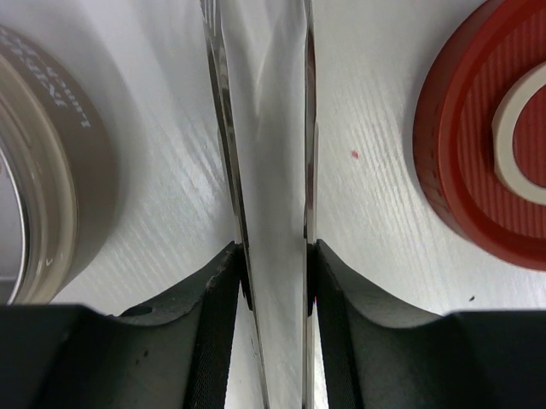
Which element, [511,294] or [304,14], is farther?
[511,294]

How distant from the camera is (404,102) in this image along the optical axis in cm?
13.4

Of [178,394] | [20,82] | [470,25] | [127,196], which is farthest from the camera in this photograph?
[127,196]

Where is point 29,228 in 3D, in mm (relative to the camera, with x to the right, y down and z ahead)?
(-69, 6, 92)

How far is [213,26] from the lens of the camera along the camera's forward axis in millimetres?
127

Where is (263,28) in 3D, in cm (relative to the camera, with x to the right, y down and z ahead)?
(-0.6, -6.8, 12.7)

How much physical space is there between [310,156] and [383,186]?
34 mm

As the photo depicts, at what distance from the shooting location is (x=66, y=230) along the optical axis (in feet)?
0.339

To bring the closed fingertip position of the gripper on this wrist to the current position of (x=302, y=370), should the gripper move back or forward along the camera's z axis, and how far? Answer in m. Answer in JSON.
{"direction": "forward", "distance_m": 0.022}

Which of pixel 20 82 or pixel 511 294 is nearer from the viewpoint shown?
pixel 20 82

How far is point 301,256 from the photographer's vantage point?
0.503 ft

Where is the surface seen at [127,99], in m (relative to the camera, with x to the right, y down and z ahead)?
(-0.061, -0.043, 0.134)

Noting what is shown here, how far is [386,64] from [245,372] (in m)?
0.159

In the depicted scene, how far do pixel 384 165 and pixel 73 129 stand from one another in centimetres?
11.7

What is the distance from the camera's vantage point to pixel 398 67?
0.428ft

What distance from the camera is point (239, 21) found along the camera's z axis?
0.414 feet

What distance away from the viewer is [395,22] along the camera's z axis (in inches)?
4.96

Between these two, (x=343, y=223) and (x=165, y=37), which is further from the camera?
(x=343, y=223)

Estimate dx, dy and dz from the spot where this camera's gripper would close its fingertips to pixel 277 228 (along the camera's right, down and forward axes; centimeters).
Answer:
(0.2, -0.8, 0.0)

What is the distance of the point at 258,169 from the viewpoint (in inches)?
5.59

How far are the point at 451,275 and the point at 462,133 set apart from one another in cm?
6.9

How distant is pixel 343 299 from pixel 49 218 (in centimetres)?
8.6

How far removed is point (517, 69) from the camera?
0.389 ft

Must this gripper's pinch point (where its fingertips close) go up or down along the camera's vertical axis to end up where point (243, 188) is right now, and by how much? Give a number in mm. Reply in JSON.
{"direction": "up", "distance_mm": 26}

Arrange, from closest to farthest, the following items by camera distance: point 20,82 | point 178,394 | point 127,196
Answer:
point 178,394, point 20,82, point 127,196

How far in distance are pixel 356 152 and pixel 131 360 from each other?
0.116 metres

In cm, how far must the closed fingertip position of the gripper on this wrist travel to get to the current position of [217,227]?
2.6
